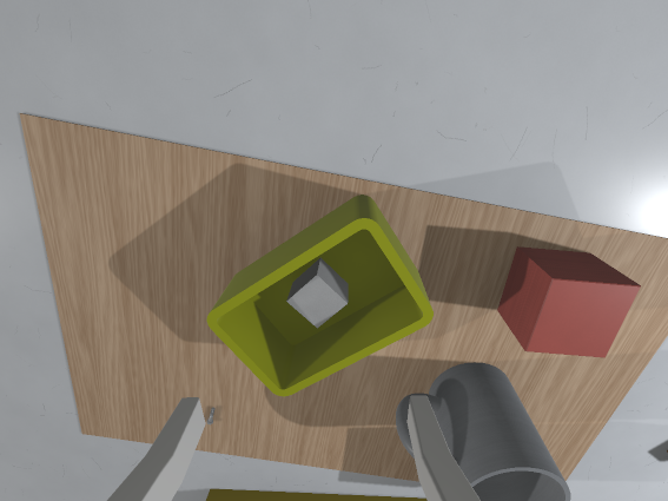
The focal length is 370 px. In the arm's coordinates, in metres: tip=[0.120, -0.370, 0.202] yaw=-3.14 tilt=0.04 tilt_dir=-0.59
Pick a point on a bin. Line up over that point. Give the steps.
Bin: pixel (346, 334)
Spot straight below the gripper: (330, 251)
Offset right in the image ≈ 0.012 m
Offset up in the image ≈ -0.050 m
Image right, in the arm's axes = (cos(yaw), sin(yaw)) = (cos(-3.14), sin(-3.14)) = (-1.000, -0.002)
Image up, in the arm's axes = (-sin(yaw), cos(yaw)) = (0.002, -1.000)
Move = offset right * image right + offset up * image up = 0.012 * (-1.000, -0.002) + (-0.050) * (0.002, -1.000) = (-0.012, 0.050) m
New position = tip + move = (0.120, -0.370) + (-0.012, 0.050) = (0.108, -0.320) m
Distance to move = sqrt((-0.012)^2 + 0.050^2) = 0.051 m
Lined up before the move (within 0.02 m)? 0.051 >= 0.02, so no
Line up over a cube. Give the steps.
Cube: pixel (318, 292)
Spot straight below the gripper: (330, 251)
Offset right in the image ≈ -0.005 m
Offset up in the image ≈ -0.017 m
Image right, in the arm's axes = (cos(yaw), sin(yaw)) = (cos(-3.14), sin(-3.14)) = (-1.000, -0.002)
Image up, in the arm's axes = (-sin(yaw), cos(yaw)) = (0.002, -1.000)
Move = offset right * image right + offset up * image up = -0.005 * (-1.000, -0.002) + (-0.017) * (0.002, -1.000) = (0.005, 0.017) m
New position = tip + move = (0.120, -0.370) + (0.005, 0.017) = (0.125, -0.353) m
Distance to move = sqrt(0.005^2 + 0.017^2) = 0.018 m
Lined up before the move (within 0.02 m)? 0.018 < 0.02, so yes
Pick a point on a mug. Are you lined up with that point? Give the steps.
Mug: pixel (495, 447)
Spot straight below the gripper: (330, 251)
Offset right in the image ≈ 0.102 m
Offset up in the image ≈ -0.094 m
Image right, in the arm's axes = (cos(yaw), sin(yaw)) = (cos(-3.14), sin(-3.14)) = (-1.000, -0.002)
Image up, in the arm's axes = (-sin(yaw), cos(yaw)) = (0.002, -1.000)
Move = offset right * image right + offset up * image up = 0.102 * (-1.000, -0.002) + (-0.094) * (0.002, -1.000) = (-0.102, 0.094) m
New position = tip + move = (0.120, -0.370) + (-0.102, 0.094) = (0.018, -0.276) m
Distance to move = sqrt((-0.102)^2 + 0.094^2) = 0.139 m
Lined up (within 0.02 m)? 0.139 >= 0.02, so no
